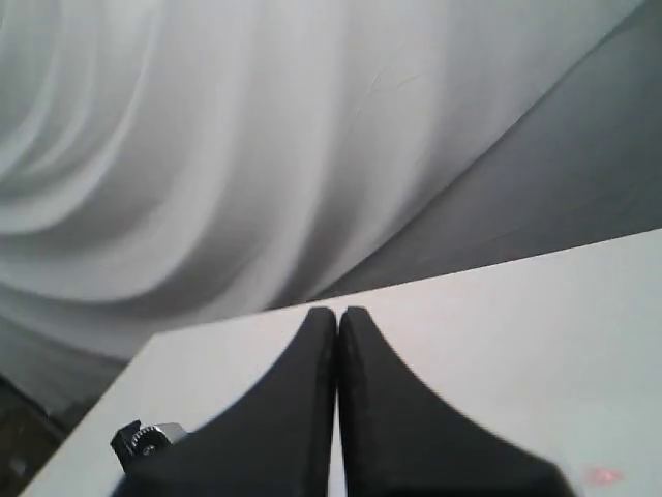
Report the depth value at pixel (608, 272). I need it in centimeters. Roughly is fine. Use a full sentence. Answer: From the lens, pixel (608, 272) is about 58 centimeters away.
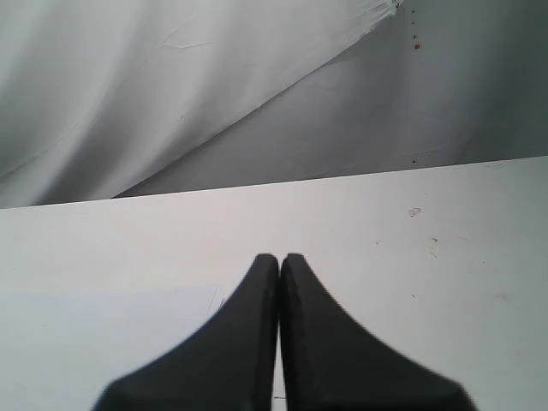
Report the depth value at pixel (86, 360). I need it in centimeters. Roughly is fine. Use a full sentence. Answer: From the lens, pixel (86, 360) is about 41 centimeters away.
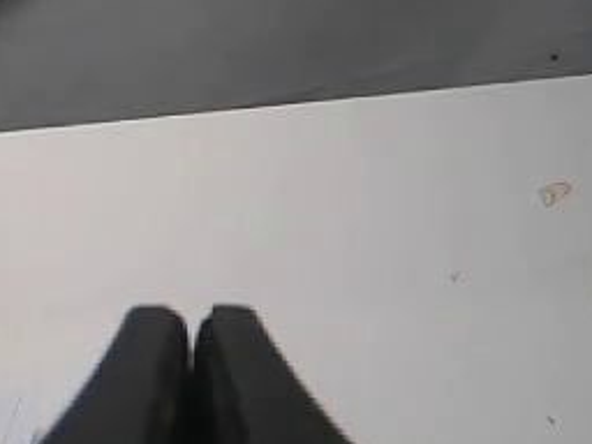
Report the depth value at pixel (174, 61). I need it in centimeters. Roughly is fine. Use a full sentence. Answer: From the lens, pixel (174, 61) is about 101 centimeters away.
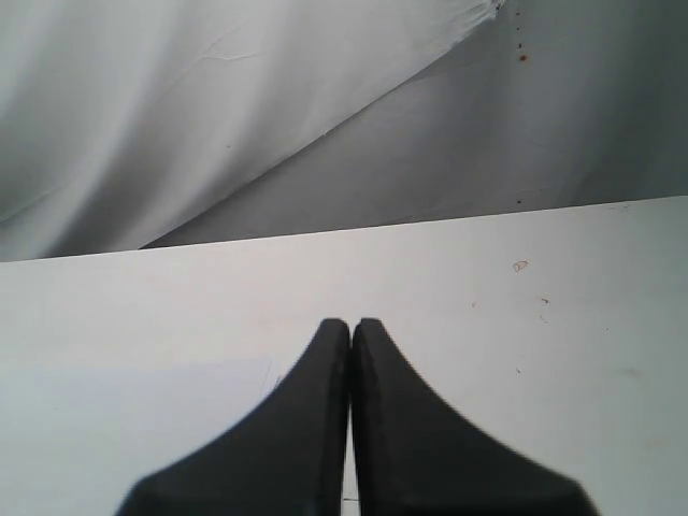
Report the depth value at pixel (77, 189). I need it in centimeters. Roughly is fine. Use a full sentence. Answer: From the lens, pixel (77, 189) is about 105 centimeters away.
